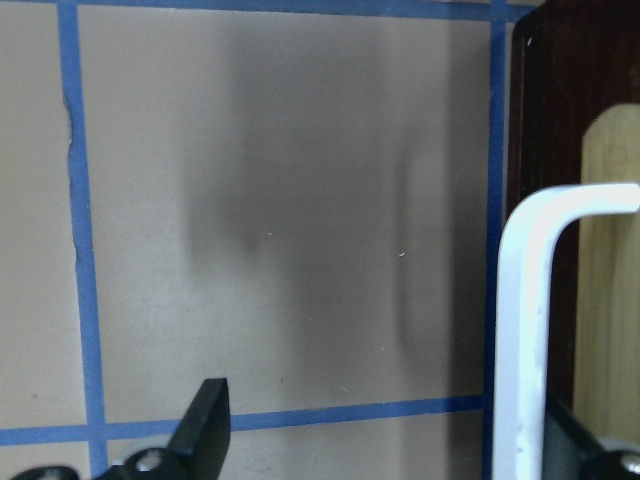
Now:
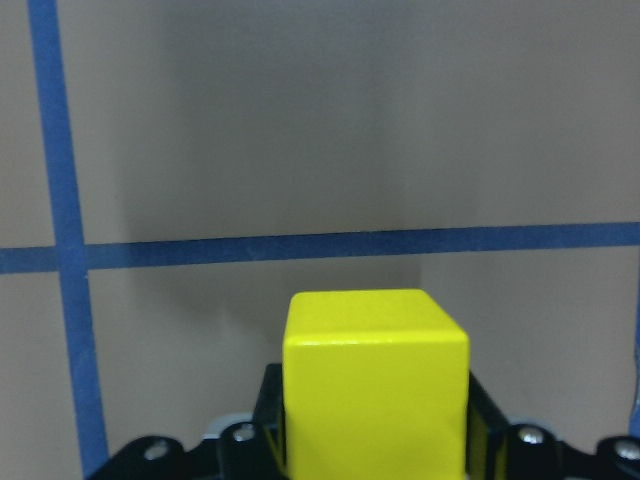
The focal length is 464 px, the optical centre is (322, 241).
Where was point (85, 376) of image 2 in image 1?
out of view
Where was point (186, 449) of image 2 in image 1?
on the gripper
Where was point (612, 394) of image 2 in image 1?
[49, 132]
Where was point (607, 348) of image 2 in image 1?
[39, 90]
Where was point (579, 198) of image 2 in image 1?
out of view
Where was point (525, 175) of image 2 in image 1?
out of view
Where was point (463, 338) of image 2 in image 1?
out of view
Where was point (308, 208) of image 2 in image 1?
out of view
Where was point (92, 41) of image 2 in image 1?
out of view
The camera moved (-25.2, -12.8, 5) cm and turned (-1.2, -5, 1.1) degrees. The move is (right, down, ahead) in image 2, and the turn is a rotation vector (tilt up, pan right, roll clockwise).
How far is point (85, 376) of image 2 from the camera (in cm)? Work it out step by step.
Match in image 1: out of view, so can't triangulate
Depth by eye ≈ 18.7 cm
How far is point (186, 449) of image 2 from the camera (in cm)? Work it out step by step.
Match in image 1: it moves with the camera, so can't triangulate
Depth by eye ≈ 19.4 cm
